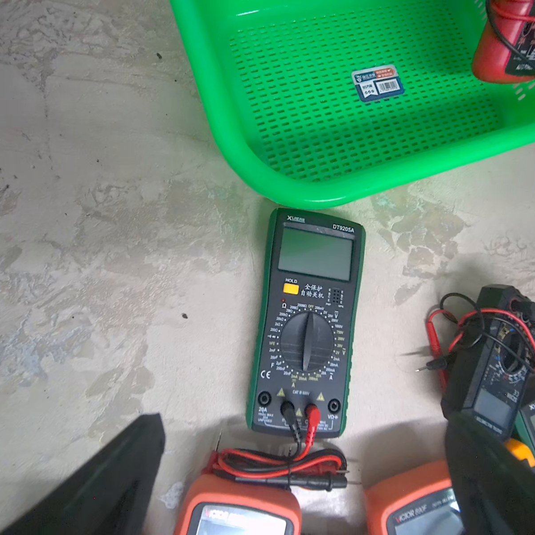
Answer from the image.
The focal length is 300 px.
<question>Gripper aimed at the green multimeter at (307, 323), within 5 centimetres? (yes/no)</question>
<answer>No.</answer>
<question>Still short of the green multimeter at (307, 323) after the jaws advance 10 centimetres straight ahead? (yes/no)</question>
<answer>Yes.</answer>
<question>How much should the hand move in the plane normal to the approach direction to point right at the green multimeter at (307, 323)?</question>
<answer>Left: 1 millimetre, down: 62 millimetres.</answer>
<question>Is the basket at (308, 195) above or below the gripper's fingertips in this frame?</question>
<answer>In the frame, the basket at (308, 195) is above the gripper's fingertips.</answer>
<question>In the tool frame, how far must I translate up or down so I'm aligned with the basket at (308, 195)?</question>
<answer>It's 38 millimetres up in the gripper's frame.</answer>
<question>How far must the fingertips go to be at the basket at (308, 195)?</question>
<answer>125 millimetres.</answer>
